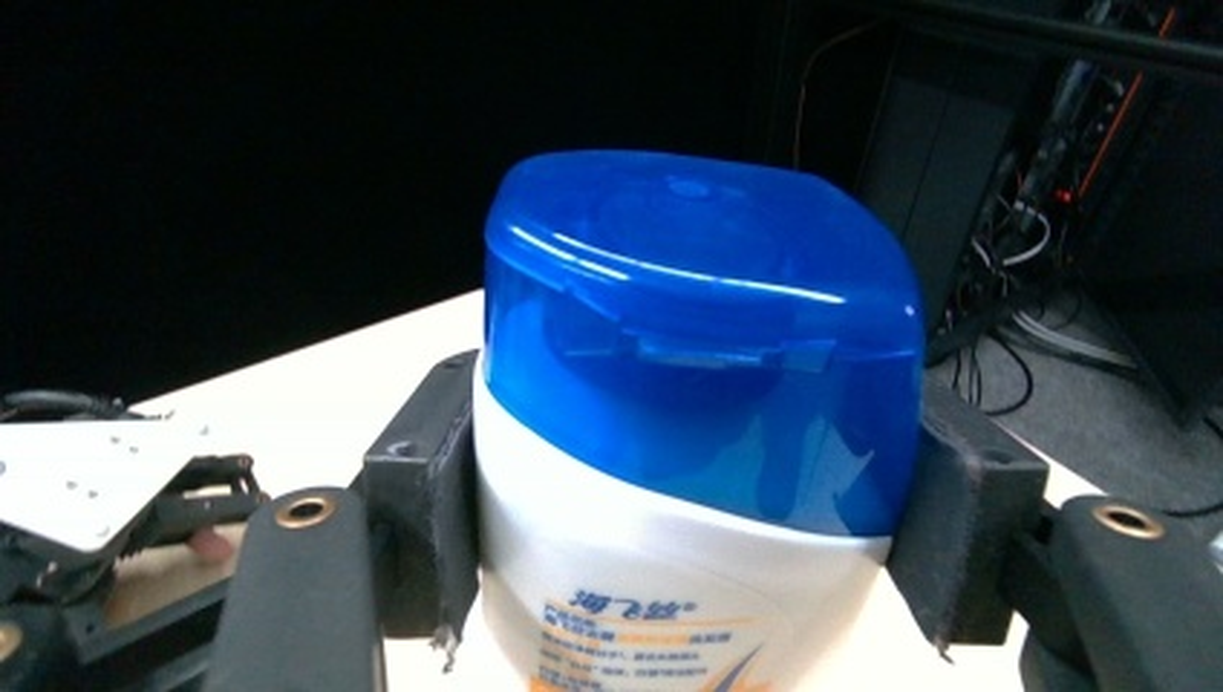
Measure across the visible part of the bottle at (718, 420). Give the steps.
Real size ≈ 5.1 cm
Edges: (474, 420), (918, 420)
Size in pixels = 918 - 474 = 444 px
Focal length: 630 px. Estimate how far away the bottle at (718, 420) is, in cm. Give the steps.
Depth = focal length × real size / size in pixels = 630 × 5.1 / 444 = 7.2 cm
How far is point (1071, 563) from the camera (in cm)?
6.1
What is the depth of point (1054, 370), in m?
1.444
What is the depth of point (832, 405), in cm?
6.4
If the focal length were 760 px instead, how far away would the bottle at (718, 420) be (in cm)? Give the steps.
Depth = focal length × real size / size in pixels = 760 × 5.1 / 444 = 8.7 cm
